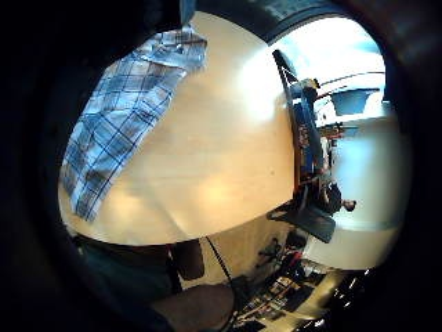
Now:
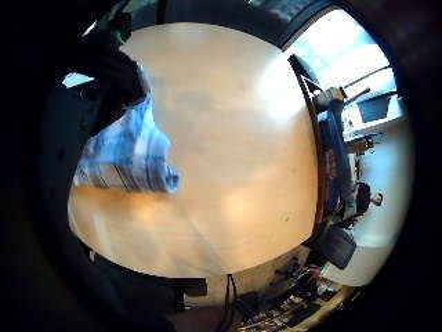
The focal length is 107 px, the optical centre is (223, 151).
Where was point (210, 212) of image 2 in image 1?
[210, 148]
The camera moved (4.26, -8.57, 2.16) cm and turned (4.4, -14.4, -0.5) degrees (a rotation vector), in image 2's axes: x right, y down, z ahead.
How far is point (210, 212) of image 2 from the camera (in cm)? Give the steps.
In image 1: (210, 148)
Lens distortion: too large to triangulate
Depth by eye: about 15.0 cm
